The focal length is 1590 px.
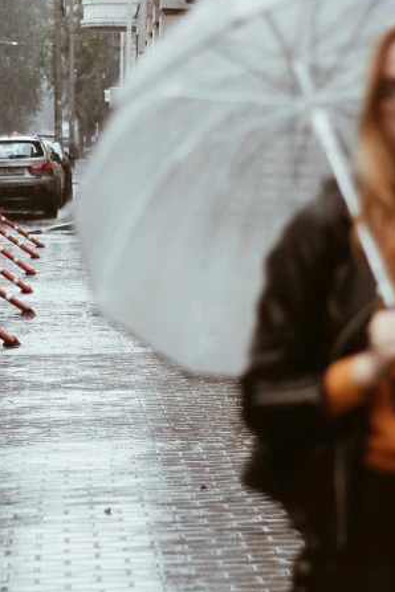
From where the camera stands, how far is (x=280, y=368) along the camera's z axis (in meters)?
2.64

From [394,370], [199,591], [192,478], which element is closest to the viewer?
[394,370]

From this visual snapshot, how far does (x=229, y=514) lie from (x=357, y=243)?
4.77m

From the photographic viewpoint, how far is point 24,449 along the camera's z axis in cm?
871

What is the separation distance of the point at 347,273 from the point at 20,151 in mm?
29415

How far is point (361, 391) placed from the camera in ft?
8.35

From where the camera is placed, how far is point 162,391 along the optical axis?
1084 centimetres

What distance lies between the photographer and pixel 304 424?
8.58ft

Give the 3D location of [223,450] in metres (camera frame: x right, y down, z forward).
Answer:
(0.14, 0.86, 8.81)

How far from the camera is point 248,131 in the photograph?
278cm

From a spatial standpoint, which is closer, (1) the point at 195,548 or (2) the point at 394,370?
(2) the point at 394,370

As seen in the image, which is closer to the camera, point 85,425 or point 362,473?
point 362,473

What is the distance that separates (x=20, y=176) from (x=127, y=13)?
43.5 ft

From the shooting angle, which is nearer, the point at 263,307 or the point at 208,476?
the point at 263,307

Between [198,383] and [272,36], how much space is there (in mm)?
8697

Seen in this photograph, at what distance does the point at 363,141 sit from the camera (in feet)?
8.66

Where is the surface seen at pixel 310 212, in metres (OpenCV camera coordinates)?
(0.19, -0.14, 2.68)

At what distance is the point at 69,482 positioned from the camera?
7.88 metres

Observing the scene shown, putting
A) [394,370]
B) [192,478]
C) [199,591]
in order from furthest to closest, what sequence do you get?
[192,478]
[199,591]
[394,370]

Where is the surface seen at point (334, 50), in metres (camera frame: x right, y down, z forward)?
(0.23, -0.42, 2.74)

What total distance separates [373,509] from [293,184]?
0.61m

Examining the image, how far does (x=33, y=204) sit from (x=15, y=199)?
2.01ft

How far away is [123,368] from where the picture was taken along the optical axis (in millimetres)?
11782
